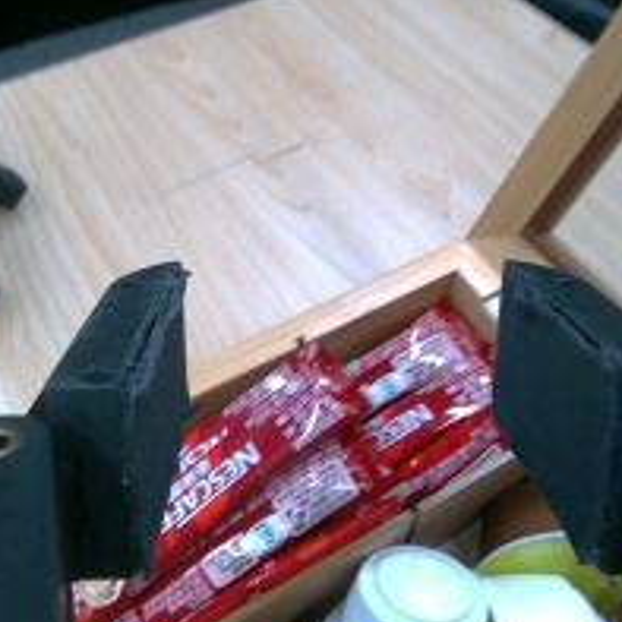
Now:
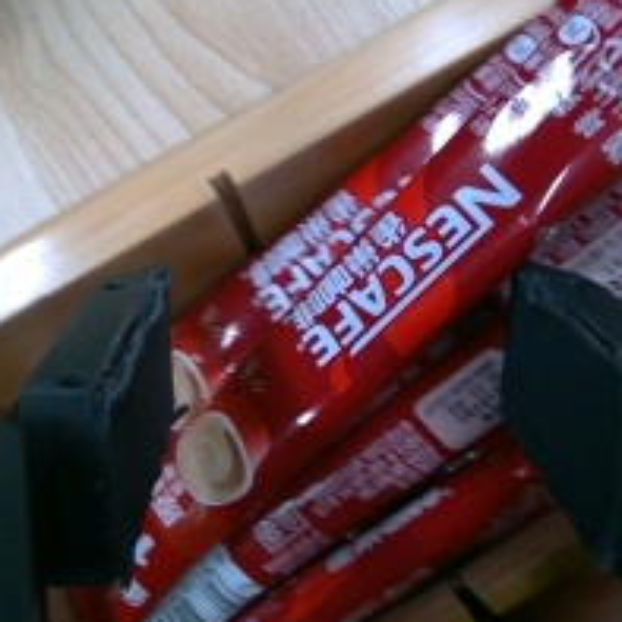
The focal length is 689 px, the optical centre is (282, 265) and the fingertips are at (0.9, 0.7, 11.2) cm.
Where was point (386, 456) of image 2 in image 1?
[184, 587]
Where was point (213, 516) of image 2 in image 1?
[94, 615]
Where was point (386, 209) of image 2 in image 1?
[204, 456]
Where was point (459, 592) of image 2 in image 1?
out of view
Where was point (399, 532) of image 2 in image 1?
out of view
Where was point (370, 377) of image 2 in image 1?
[184, 541]
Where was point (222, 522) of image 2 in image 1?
[98, 619]
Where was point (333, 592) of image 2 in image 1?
out of view
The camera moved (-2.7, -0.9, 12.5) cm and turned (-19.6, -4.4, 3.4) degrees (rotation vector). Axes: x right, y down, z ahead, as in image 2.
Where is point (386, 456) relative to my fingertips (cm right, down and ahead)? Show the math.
Match in image 1: (184, 587)
Lens distortion: small
With the camera's turn undone = (184, 587) rotated by (19.6, 4.4, -3.4) degrees = (255, 333)
Parallax in x = 255 - 386 = -131 px
Pixels from centre = 255 - 282 = -27 px
Depth = (focal length * move right - pixels from centre * move ahead) / parallax = (689 * (-2.7) - (-27) * 12.5) / (-131) = (-1860.3 - (-337.5)) / (-131) = -1522.8 / (-131) = 11.6 cm
Right of the camera = (x - centre x) * depth / focal length = (386 - 282) * 11.6 / 689 = 1.8 cm
Down from the camera = (y - centre y) * depth / focal length = (456 - 265) * 11.6 / 689 = 3.2 cm
From the fingertips = (right, down, depth) - fingertips = (1.8, 3.2, 11.6) - (0.9, 0.7, 11.2) = (0.9, 2.5, 0.4) cm
Would the fingertips close on that exact spot? no
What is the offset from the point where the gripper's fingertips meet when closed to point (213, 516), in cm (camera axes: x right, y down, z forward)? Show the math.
Match in image 1: (94, 615)
Lens distortion: small
With the camera's turn undone = (94, 615) rotated by (19.6, 4.4, -3.4) degrees = (178, 358)
Parallax in y = 358 - 516 = -158 px
Pixels from centre = 358 - 265 = 93 px
Depth = (focal length * move down - pixels from centre * move ahead) / parallax = (689 * (-0.9) - 93 * 12.5) / (-158) = (-620.1 - 1162.5) / (-158) = -1782.6 / (-158) = 11.3 cm
Right of the camera = (x - centre x) * depth / focal length = (213 - 282) * 11.3 / 689 = -1.1 cm
Down from the camera = (y - centre y) * depth / focal length = (516 - 265) * 11.3 / 689 = 4.1 cm
From the fingertips = (right, down, depth) - fingertips = (-1.1, 4.1, 11.3) - (0.9, 0.7, 11.2) = (-2.0, 3.4, 0.1) cm
Would the fingertips close on that exact spot? no
